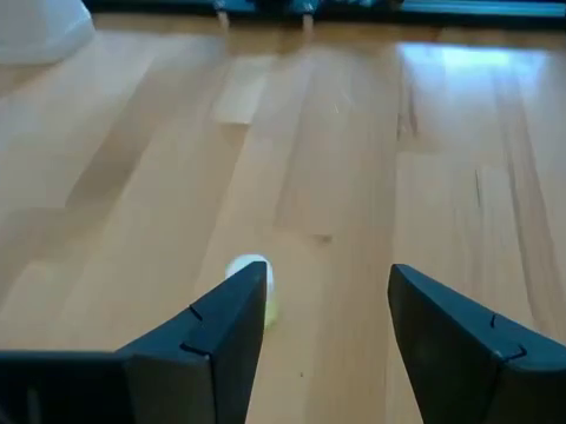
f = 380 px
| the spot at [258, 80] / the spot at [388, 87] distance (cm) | 14.0 |
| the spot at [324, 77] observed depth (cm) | 41.6 |
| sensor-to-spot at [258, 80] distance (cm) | 42.0 |
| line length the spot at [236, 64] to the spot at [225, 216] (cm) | 21.3 |
